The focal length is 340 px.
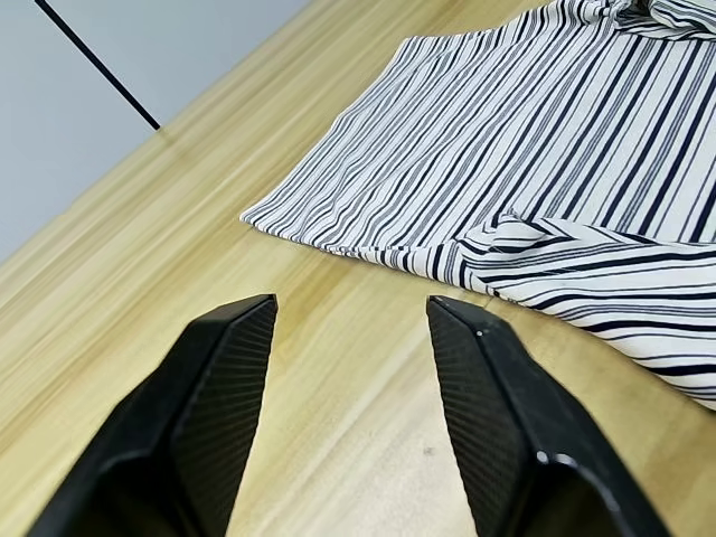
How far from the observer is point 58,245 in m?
0.548

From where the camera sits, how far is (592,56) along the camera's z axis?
0.268m

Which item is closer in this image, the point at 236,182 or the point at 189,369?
the point at 189,369

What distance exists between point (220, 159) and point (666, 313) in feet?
1.613

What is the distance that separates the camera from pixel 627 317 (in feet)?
0.479

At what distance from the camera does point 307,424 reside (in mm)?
187

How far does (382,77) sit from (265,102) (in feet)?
0.713

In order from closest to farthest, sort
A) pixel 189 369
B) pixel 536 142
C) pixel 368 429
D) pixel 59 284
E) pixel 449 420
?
pixel 189 369 → pixel 449 420 → pixel 368 429 → pixel 536 142 → pixel 59 284

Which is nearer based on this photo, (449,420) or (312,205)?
(449,420)

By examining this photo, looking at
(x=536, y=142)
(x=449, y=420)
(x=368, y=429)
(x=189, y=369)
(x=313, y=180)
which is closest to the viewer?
(x=189, y=369)

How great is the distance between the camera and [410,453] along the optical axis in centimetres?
15.6

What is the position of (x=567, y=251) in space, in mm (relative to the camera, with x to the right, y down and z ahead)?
(108, -19, 177)

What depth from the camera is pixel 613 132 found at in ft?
0.708

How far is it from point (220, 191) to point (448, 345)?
15.57 inches

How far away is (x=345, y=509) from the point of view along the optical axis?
153 millimetres

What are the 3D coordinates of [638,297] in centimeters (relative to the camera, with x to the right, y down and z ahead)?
(12.3, 0.4, 15.0)

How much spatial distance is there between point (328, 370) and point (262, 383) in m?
0.115

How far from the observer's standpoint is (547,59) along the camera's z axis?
11.44 inches

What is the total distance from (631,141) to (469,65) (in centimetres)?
20.2

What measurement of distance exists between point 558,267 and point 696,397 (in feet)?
0.246

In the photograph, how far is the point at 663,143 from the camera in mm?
195

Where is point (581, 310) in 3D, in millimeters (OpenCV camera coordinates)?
(102, 11, 157)

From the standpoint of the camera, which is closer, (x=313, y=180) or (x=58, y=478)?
(x=58, y=478)
